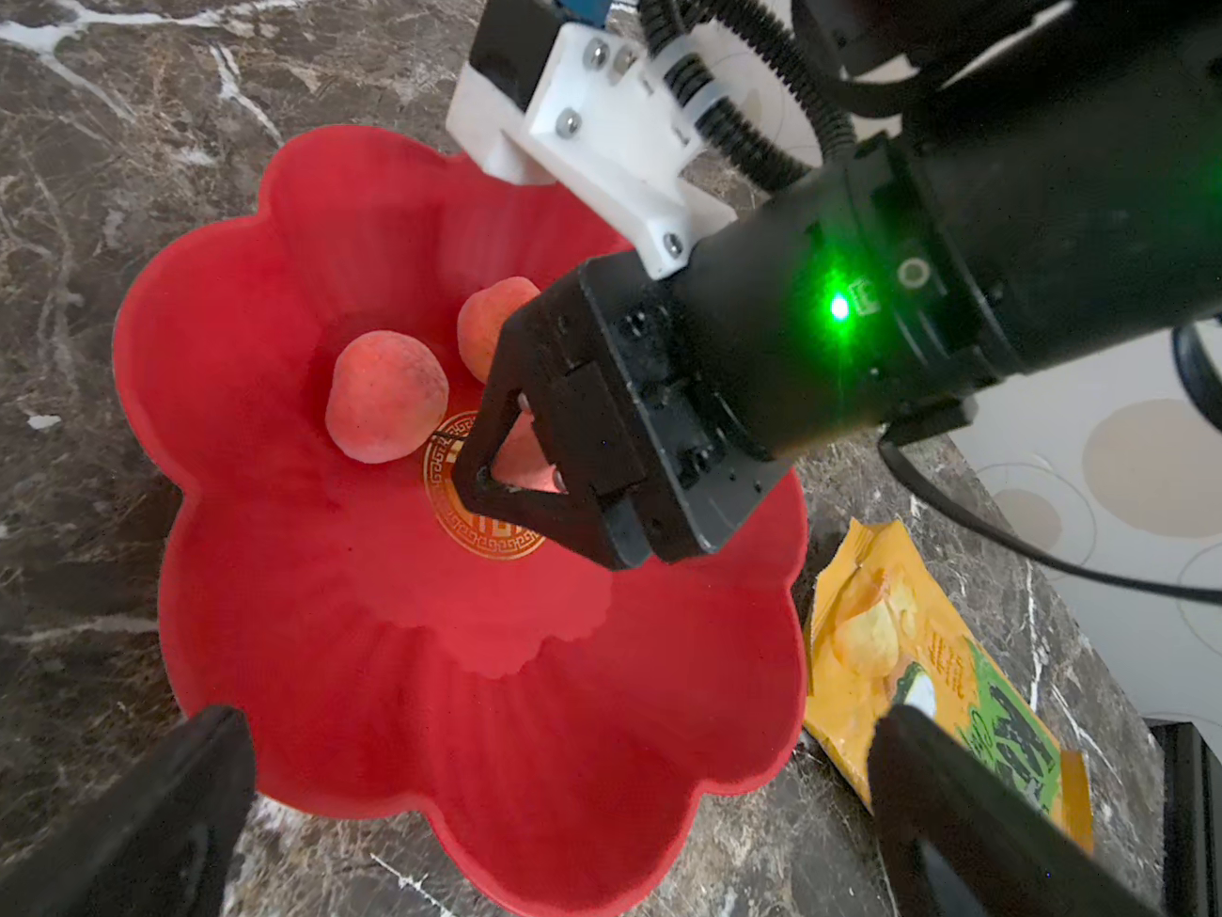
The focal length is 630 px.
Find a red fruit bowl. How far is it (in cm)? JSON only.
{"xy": [445, 670], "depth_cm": 20.7}
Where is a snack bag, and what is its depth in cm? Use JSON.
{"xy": [896, 650], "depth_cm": 31.0}
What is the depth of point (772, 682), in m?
0.228
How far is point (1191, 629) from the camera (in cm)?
50.2
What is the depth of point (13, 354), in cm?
18.8
